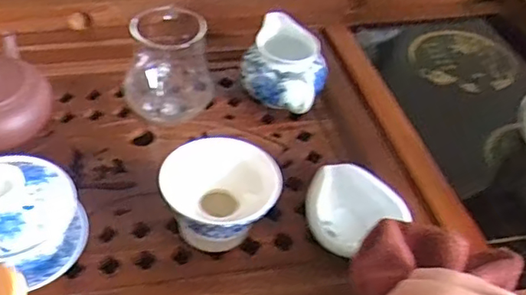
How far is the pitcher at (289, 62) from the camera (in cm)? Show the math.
Endpoints: (305, 28), (264, 106)
True size ≈ 8.5 cm
Size in the image = √((305 − 264)² + (106 − 28)²) = 88 px
Focal length ≈ 560 px
Distance from the camera = focal length × true size ÷ size in the image = 560 × 8.5 ÷ 88 = 54.1 cm
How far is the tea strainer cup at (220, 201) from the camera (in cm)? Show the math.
Endpoints: (158, 185), (283, 185)
True size ≈ 9.6 cm
Size in the image = 283 − 158 = 125 px
Distance from the camera = focal length × true size ÷ size in the image = 560 × 9.6 ÷ 125 = 43.0 cm
